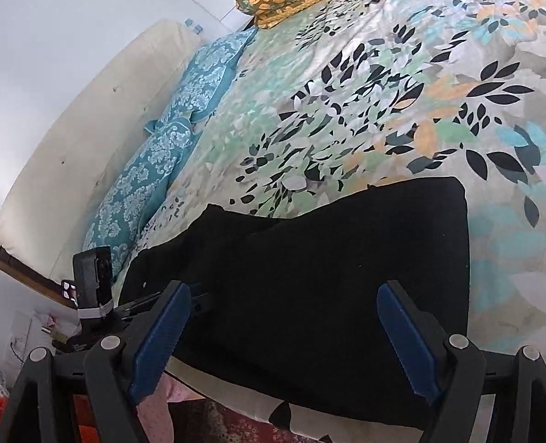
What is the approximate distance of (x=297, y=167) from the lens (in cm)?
40.4

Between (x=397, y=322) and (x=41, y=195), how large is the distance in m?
1.225

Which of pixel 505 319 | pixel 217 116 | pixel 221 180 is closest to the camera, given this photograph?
pixel 505 319

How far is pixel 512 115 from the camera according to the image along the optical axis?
175 mm

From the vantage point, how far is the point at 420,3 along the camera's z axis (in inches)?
14.35

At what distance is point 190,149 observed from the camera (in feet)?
3.006

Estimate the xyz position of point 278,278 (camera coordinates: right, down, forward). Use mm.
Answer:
(5, 56, 270)

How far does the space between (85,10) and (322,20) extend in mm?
1625

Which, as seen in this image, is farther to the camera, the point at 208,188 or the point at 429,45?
the point at 208,188

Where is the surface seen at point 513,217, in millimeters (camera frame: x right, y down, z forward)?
(172, -1, 147)

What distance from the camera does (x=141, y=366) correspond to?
67mm

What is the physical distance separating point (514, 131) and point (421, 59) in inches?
8.19

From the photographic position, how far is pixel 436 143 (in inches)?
9.24

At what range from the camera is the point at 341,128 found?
378 millimetres

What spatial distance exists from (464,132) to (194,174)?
65.4cm

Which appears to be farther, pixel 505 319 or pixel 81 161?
pixel 81 161

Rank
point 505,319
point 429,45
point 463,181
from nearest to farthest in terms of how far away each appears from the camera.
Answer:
point 505,319 → point 463,181 → point 429,45

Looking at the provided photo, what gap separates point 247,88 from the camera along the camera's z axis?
2.644ft

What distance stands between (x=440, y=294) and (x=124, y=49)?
1.743 m

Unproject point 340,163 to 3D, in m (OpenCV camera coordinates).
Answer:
(0.083, -0.071, 0.334)

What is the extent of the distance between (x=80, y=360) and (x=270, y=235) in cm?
25.6

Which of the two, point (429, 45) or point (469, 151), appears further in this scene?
point (429, 45)

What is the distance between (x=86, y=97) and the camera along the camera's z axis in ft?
3.299
